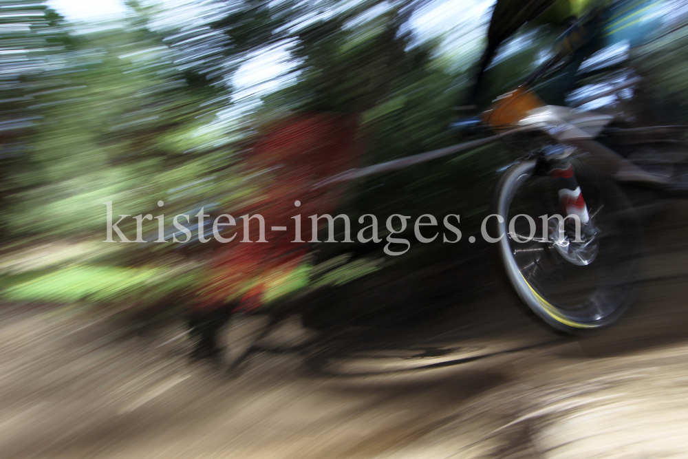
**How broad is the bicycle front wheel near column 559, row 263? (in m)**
~0.71 metres

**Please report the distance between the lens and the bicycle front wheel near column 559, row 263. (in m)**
~1.83 metres

